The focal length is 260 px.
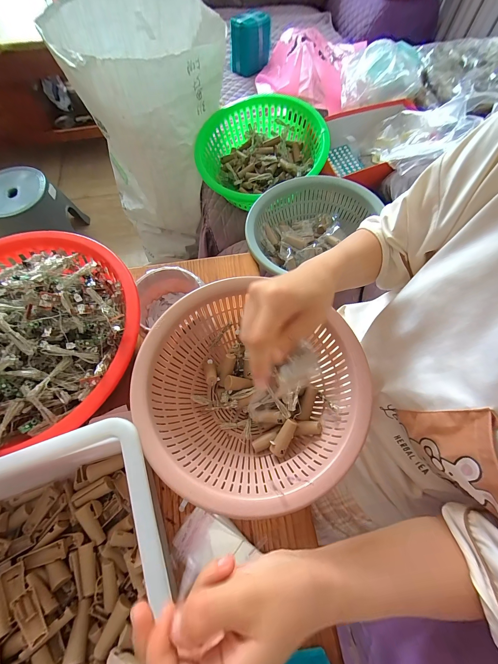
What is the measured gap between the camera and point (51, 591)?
29.5 cm

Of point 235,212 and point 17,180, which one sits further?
point 17,180

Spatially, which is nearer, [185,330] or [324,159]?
[185,330]

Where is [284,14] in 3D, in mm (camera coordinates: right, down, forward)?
(147, -1314, 1089)

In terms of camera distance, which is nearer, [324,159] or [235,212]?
[324,159]

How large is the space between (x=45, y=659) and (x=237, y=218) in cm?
81.4

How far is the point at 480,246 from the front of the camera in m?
0.22

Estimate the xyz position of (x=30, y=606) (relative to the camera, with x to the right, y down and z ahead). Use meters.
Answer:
(-0.231, 0.291, 0.279)

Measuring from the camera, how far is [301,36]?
0.79m

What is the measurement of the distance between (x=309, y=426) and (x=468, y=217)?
28.7cm

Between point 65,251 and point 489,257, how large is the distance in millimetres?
535

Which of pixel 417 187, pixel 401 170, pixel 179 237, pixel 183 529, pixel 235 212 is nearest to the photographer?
pixel 417 187

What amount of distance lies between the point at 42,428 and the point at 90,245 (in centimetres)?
26.4

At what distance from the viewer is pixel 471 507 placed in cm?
24.4

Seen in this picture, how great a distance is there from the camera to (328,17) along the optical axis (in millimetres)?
1097

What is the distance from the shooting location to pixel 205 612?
14.5cm

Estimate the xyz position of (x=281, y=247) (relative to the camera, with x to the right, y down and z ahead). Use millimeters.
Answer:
(73, -190, 590)

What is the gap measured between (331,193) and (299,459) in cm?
55.9

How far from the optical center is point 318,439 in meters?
0.35

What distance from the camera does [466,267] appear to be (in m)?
0.23

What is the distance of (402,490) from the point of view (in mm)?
340

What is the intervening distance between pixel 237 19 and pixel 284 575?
1.34m

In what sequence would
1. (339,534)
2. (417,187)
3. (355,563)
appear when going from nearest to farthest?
(355,563) < (417,187) < (339,534)
